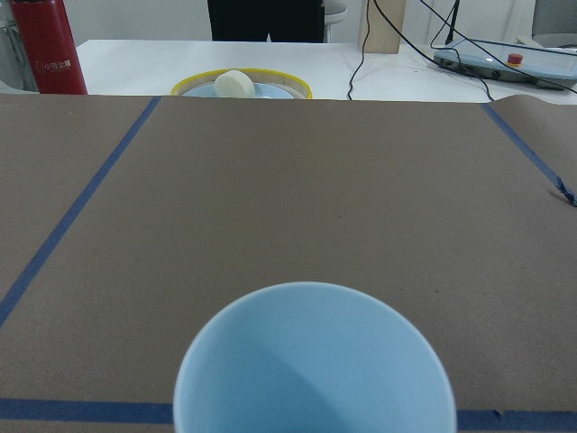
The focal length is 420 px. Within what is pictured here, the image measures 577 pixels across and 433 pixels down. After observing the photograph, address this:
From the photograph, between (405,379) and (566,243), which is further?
(566,243)

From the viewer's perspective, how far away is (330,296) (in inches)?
5.82

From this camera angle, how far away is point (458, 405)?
0.203 m

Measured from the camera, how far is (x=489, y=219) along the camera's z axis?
0.324 m

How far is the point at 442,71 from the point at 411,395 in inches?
36.96

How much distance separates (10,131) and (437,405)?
19.02 inches

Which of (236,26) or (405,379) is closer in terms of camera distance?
(405,379)

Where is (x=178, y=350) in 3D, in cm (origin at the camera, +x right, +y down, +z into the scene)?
(-6.0, 7.1, 22.5)

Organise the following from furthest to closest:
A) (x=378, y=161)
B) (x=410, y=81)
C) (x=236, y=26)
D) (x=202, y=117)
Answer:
(x=236, y=26) → (x=410, y=81) → (x=202, y=117) → (x=378, y=161)

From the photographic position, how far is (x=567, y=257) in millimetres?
288

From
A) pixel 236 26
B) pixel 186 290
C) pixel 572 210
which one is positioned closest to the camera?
pixel 186 290

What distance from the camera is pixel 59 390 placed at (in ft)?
0.674

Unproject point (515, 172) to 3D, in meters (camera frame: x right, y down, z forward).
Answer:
(0.207, -0.042, 0.382)

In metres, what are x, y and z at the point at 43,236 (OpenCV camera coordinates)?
(-0.176, 0.013, 0.300)

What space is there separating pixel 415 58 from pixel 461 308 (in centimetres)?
90.4

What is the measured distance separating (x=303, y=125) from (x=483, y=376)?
1.030 ft

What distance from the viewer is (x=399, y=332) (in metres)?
0.140

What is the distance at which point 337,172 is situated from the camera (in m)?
0.379

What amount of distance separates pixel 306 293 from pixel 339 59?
95.1 cm

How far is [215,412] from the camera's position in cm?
14.1

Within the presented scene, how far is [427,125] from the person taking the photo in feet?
1.514

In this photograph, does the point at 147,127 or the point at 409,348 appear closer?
the point at 409,348
